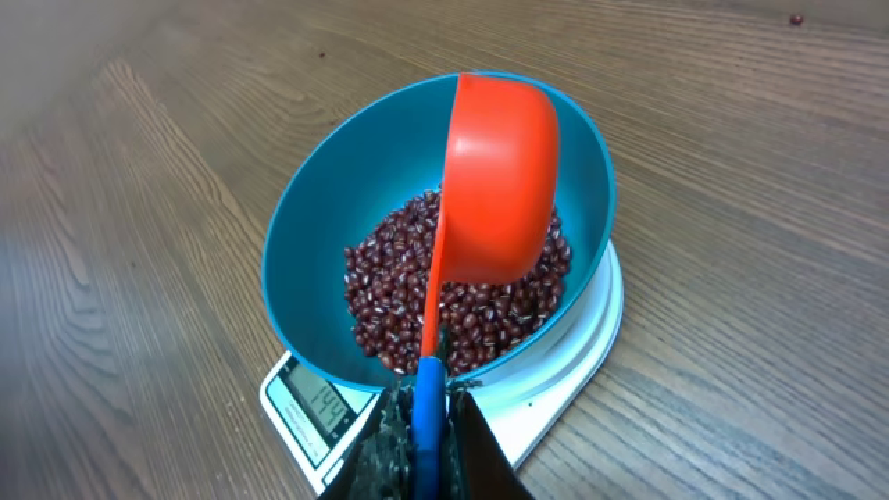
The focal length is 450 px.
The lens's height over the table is 0.253 m.
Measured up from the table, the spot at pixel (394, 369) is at 0.057 m.
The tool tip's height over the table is 0.160 m.
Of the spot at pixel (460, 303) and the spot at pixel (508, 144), the spot at pixel (508, 144) is higher.
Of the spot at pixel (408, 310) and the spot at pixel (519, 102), the spot at pixel (519, 102) is higher.
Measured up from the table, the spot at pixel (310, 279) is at 0.076 m.
